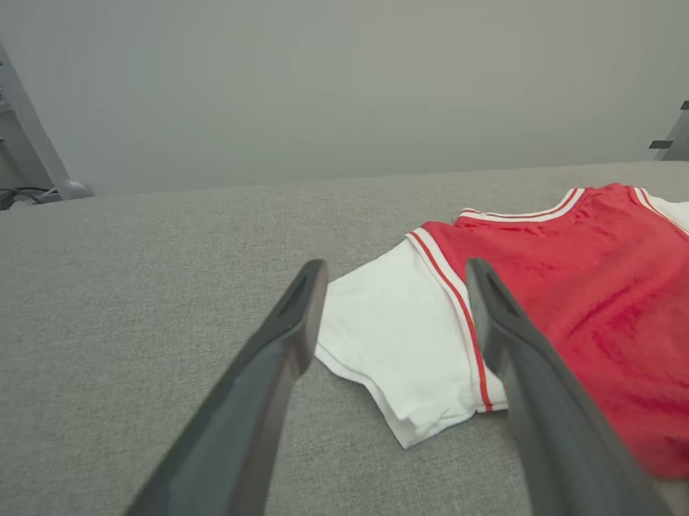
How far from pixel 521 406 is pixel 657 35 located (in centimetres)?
81.0

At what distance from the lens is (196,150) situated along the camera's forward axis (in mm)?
580

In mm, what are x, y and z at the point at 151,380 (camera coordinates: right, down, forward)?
(-110, 71, 212)

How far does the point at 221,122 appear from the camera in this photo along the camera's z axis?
55.4 centimetres

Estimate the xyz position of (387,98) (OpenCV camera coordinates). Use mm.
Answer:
(70, -261, 557)

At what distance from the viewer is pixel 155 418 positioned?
0.646 ft

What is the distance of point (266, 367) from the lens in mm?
72

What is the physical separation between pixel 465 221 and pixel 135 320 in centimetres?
26.3

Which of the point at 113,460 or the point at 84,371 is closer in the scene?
the point at 113,460

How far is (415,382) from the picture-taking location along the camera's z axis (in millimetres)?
202

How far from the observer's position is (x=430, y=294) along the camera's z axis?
9.86 inches

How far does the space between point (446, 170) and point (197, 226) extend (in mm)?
499

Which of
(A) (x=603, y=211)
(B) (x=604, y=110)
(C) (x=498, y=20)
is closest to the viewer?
(A) (x=603, y=211)

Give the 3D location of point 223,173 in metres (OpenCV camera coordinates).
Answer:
(-0.205, -0.146, 0.614)

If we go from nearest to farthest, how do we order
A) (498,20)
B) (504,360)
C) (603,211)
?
1. (504,360)
2. (603,211)
3. (498,20)

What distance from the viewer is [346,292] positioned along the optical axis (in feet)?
0.832

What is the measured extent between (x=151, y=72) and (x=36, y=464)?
1.605ft

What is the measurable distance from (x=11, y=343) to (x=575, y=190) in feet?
1.607

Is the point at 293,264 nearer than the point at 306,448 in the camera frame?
No

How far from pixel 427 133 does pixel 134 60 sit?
1.479ft

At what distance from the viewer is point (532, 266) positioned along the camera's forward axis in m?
0.261

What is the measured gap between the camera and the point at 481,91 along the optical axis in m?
0.565

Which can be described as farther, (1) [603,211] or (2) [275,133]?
(2) [275,133]
